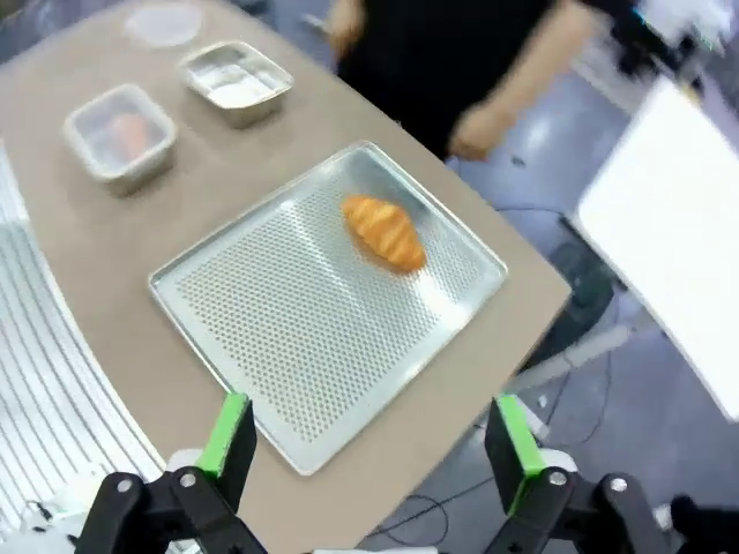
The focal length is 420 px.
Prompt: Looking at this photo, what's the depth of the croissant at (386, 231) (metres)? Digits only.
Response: 0.539

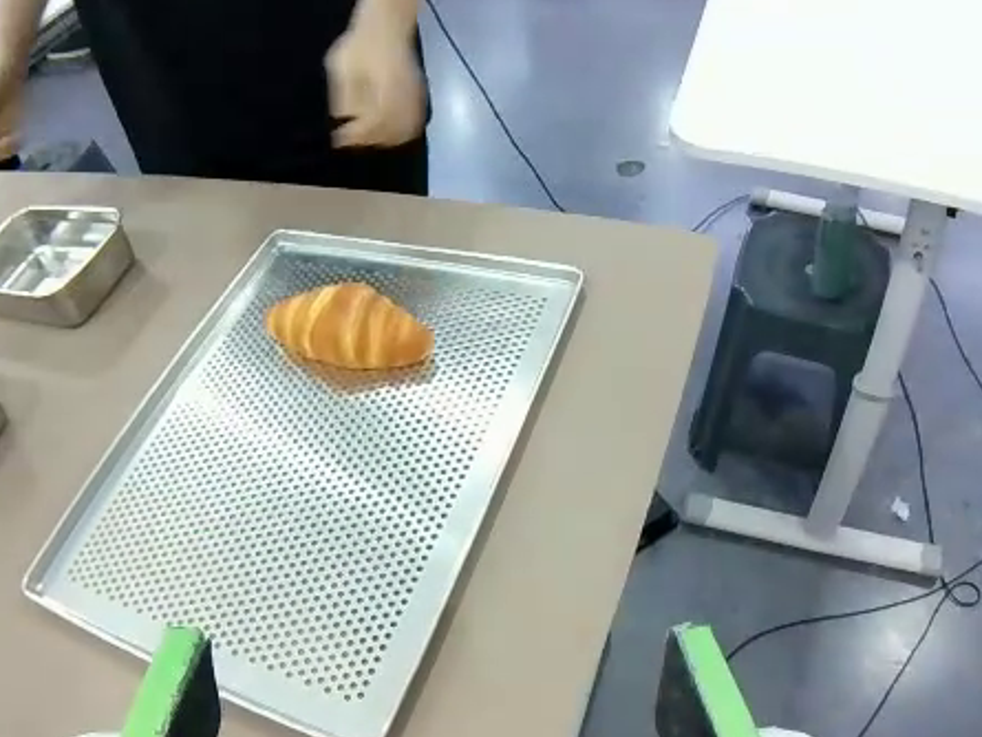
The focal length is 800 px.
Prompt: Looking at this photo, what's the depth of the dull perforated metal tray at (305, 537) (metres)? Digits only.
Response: 0.533

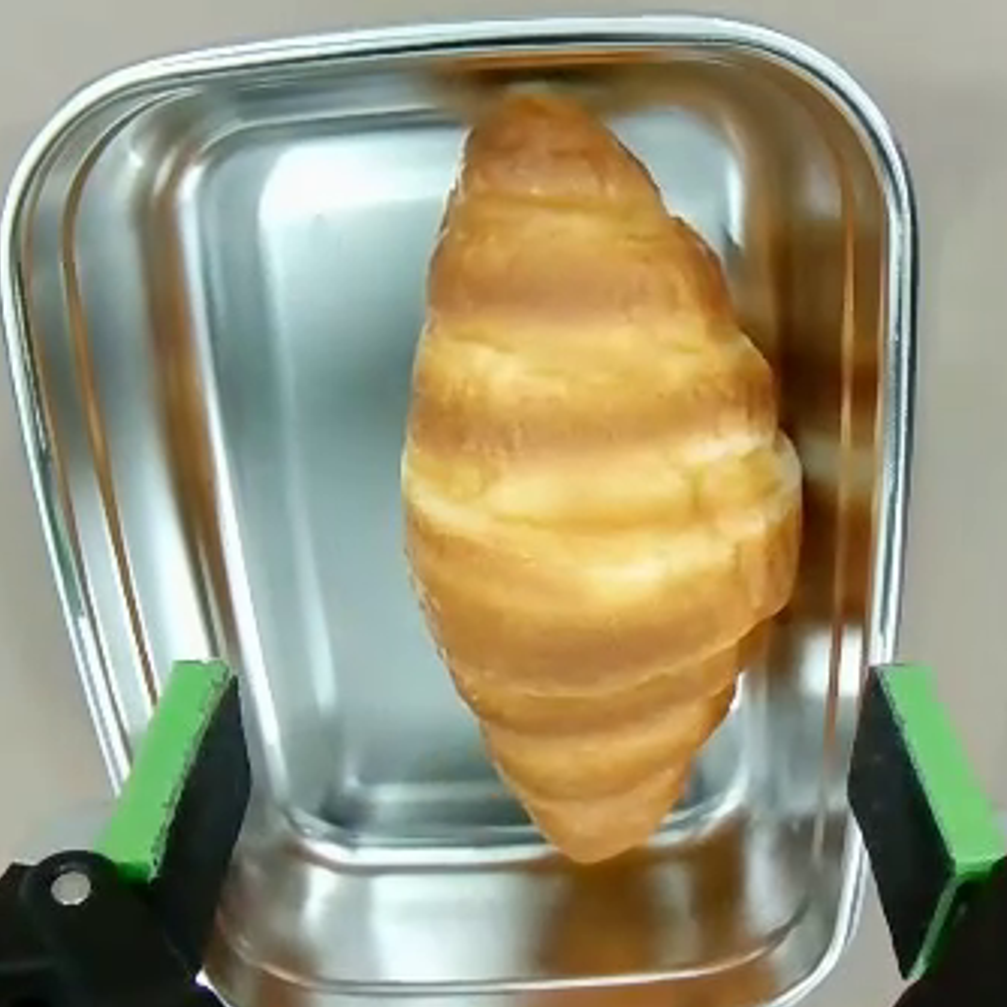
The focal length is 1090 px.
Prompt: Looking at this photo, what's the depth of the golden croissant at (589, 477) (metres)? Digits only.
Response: 0.162

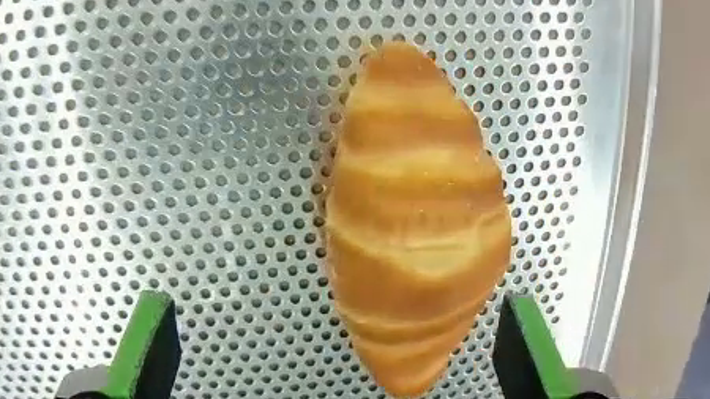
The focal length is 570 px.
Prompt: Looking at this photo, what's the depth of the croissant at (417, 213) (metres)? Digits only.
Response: 0.177

